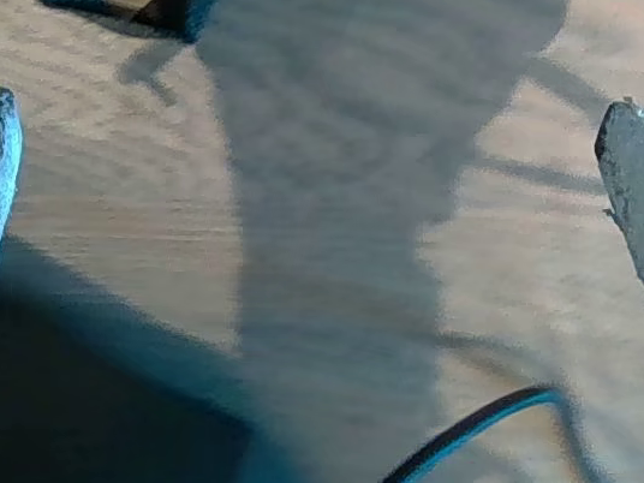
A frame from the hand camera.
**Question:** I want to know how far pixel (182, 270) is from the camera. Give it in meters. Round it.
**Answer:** Depth: 0.39 meters.

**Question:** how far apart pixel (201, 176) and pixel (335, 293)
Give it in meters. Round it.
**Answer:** Straight line: 0.09 meters.

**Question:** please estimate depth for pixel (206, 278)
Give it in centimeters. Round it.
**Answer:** It's about 39 centimeters away.

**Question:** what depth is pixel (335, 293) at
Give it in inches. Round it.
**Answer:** The camera is 15 inches from pixel (335, 293).

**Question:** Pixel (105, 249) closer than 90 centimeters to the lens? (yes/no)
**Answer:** yes

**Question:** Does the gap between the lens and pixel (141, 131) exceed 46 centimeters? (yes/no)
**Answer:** no

